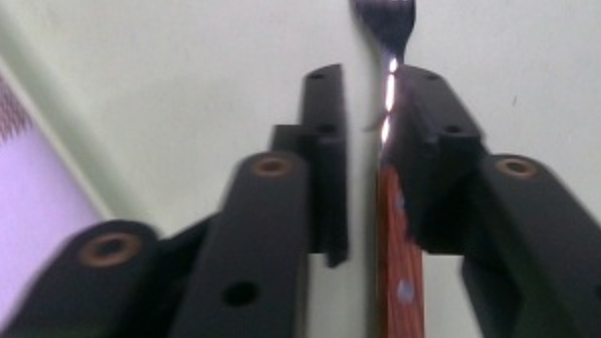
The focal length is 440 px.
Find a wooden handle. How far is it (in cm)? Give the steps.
Position in the image: (401, 258)
Edge pixels: (378, 276), (421, 276)
Span in pixels = 421 - 378 = 43 px
Real span ≈ 1.2 cm
Distance = focal length × real span / span in pixels = 440 × 1.2 / 43 = 12.3 cm
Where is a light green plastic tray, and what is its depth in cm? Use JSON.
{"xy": [153, 15], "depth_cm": 13.2}
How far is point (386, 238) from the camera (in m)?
0.126
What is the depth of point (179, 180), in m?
0.130
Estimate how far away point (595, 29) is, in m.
0.174
